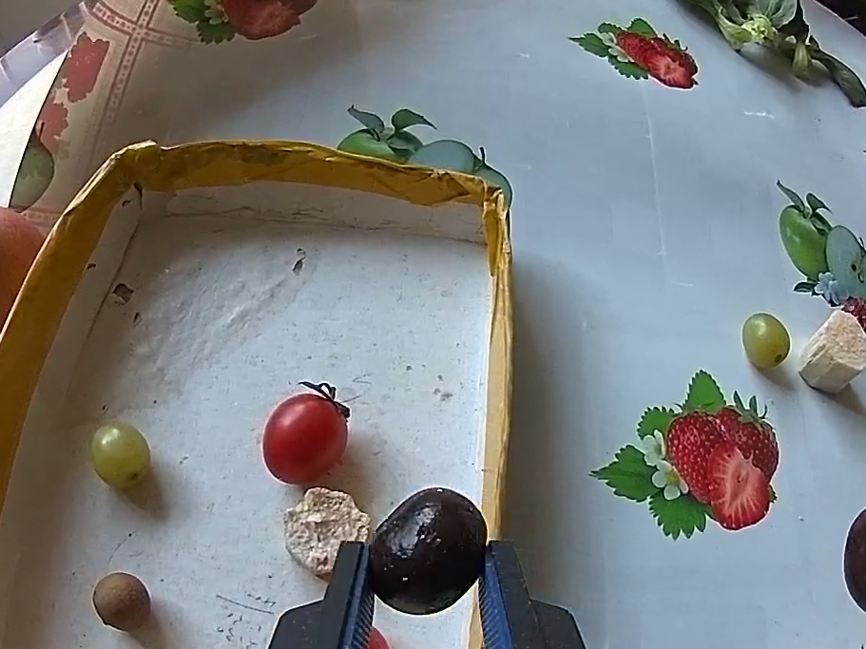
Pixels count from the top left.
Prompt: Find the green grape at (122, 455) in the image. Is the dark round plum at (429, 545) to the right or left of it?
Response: right

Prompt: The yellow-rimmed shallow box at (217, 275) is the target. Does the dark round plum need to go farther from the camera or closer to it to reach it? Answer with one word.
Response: farther

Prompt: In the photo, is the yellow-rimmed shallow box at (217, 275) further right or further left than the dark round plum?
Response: left

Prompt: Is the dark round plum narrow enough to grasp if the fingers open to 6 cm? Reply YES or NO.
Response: YES

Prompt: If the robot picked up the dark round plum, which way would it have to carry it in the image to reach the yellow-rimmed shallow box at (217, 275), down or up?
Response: up

